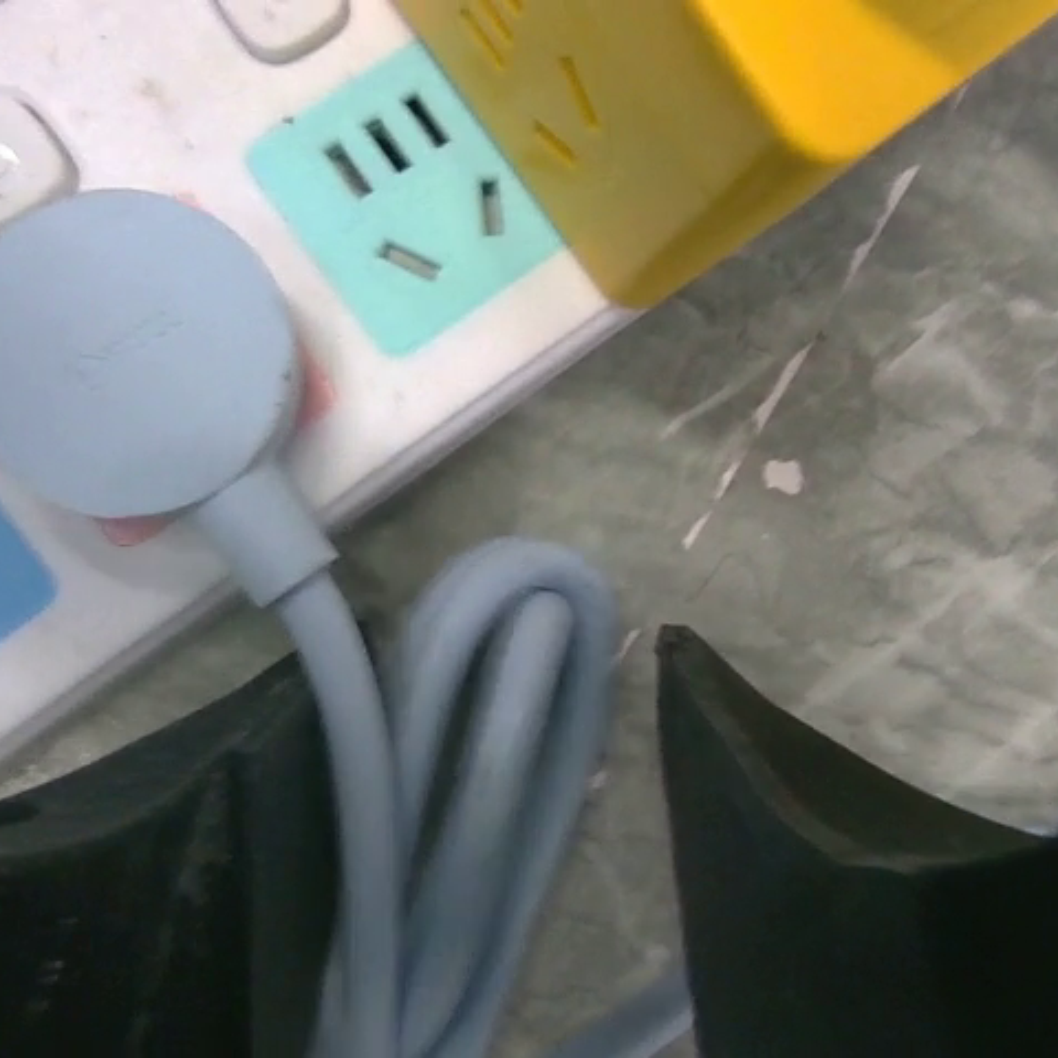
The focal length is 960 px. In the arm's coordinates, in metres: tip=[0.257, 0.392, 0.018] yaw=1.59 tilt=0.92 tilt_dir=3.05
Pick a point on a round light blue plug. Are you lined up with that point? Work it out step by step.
Round light blue plug: at (124, 373)
Spot straight below the gripper: (511, 644)
Gap right in the image ≈ -0.046 m
Gap up in the image ≈ 0.033 m
Image right, in the arm's axes = (cos(yaw), sin(yaw)) = (cos(1.59), sin(1.59)) = (-0.019, 1.000)
Image up, in the arm's axes = (-sin(yaw), cos(yaw)) = (-1.000, -0.019)
Move = gap right × image right + gap up × image up = -0.046 × (-0.019, 1.000) + 0.033 × (-1.000, -0.019) = (-0.032, -0.047) m
Target = tip + move = (0.257, 0.392) + (-0.032, -0.047) = (0.225, 0.345) m
Length of the move = √((-0.032)² + (-0.047)²) = 0.057 m
Lined up (within 0.02 m)? 0.057 ≥ 0.02, so no
